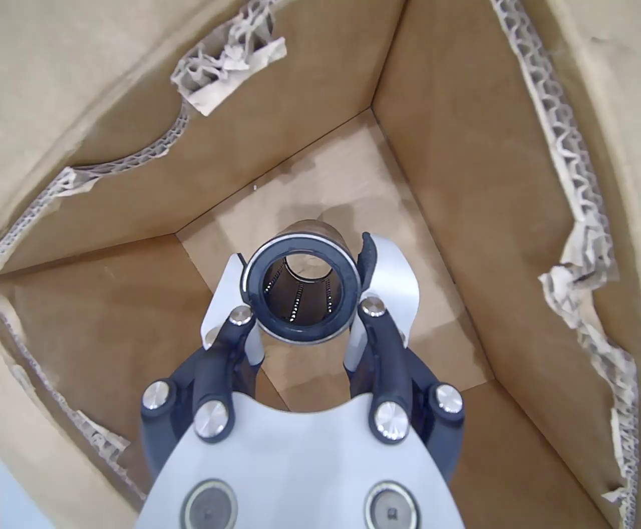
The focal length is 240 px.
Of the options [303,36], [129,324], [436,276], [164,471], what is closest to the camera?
[164,471]

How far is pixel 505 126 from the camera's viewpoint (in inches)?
2.80

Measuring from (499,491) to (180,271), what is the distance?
1.014 feet

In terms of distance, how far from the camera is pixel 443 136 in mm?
110

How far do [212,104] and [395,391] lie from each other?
0.102m

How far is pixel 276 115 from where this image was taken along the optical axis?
11.9 centimetres

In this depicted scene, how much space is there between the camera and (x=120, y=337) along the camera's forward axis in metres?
0.148

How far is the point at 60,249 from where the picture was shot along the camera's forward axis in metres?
0.121

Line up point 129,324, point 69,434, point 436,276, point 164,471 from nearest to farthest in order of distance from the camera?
1. point 164,471
2. point 69,434
3. point 129,324
4. point 436,276

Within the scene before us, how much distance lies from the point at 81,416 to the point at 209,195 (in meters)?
0.154

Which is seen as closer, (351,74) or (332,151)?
(351,74)

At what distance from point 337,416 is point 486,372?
25.3 centimetres

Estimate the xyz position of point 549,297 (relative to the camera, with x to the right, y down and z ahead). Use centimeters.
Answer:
(8.5, 1.5, 7.9)

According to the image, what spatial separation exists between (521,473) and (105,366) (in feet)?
0.951

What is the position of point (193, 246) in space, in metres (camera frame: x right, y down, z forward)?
(-0.120, -0.009, 0.239)

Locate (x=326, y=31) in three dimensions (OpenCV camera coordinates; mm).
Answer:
(5, -77, 78)

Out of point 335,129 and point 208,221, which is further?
point 208,221

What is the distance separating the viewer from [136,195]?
0.390ft

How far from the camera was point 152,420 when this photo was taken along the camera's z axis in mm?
63

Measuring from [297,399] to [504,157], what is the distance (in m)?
0.285

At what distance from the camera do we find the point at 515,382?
180 mm

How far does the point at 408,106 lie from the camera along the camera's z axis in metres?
0.130

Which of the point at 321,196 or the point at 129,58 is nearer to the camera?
the point at 129,58
